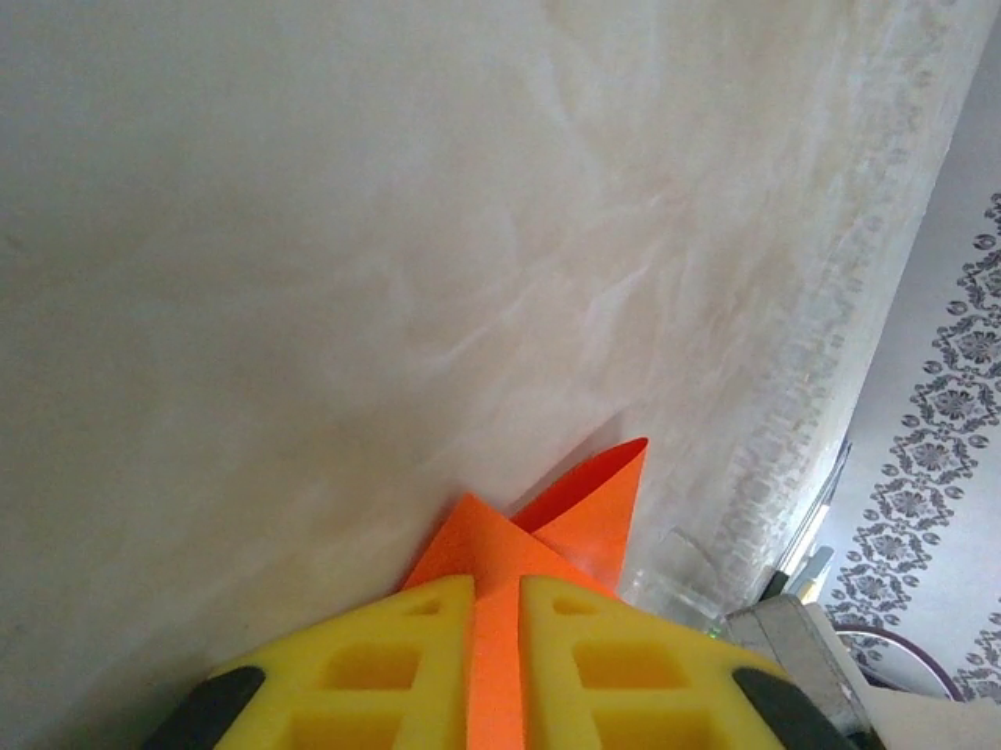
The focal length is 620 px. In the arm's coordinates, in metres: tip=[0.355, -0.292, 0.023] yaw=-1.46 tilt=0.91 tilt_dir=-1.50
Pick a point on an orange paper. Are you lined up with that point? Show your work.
Orange paper: at (571, 535)
Where the gripper would land, going straight down: (487, 599)
Gap right in the image ≈ 0.025 m
Gap up in the image ≈ -0.004 m
Image right, in the arm's axes = (cos(yaw), sin(yaw)) = (cos(-1.46), sin(-1.46)) = (0.111, -0.994)
Image up, in the arm's axes = (-sin(yaw), cos(yaw)) = (0.994, 0.111)
Move = gap right · image right + gap up · image up = 0.025 · (0.111, -0.994) + (-0.004) · (0.994, 0.111) = (-0.001, -0.025) m
Goal = tip + move = (0.355, -0.292) + (-0.001, -0.025) = (0.354, -0.317) m
Length of the move = √((-0.001)² + (-0.025)²) = 0.025 m
Lined up (within 0.02 m)? 0.025 ≥ 0.02, so no
